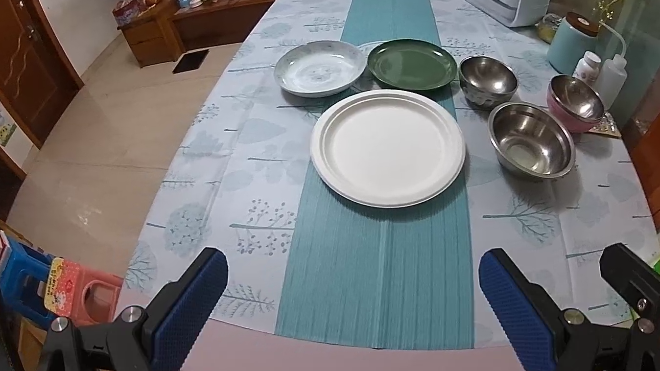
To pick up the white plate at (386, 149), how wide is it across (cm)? 22.6 cm
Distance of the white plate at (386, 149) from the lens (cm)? 44.8 cm
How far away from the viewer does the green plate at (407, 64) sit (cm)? 57.1 cm
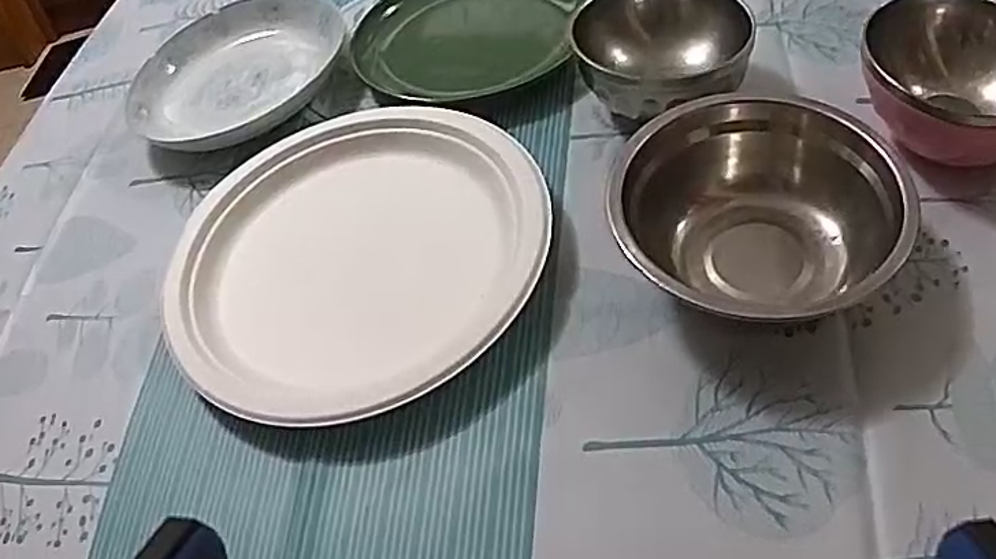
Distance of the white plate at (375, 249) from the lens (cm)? 46.0 cm
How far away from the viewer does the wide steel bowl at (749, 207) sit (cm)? 44.9 cm
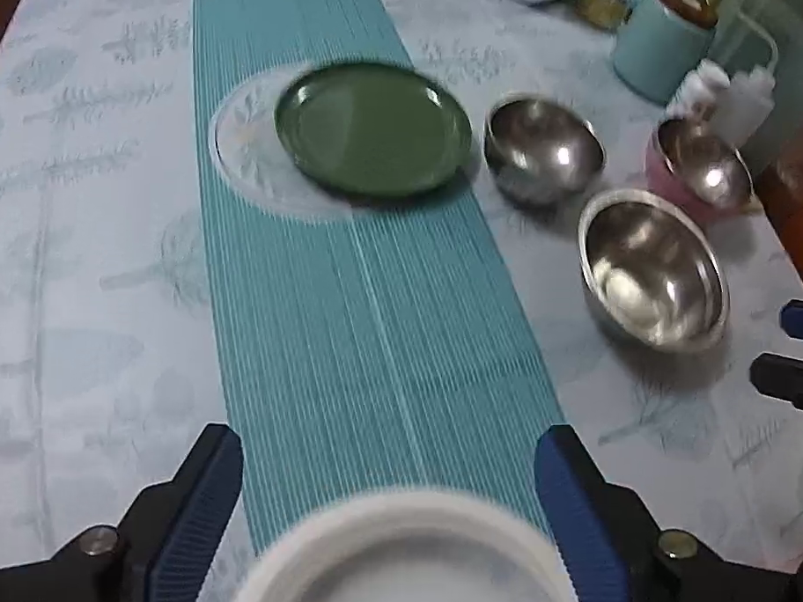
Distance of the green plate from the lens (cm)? 47.6 cm
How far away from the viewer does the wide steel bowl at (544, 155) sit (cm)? 46.2 cm
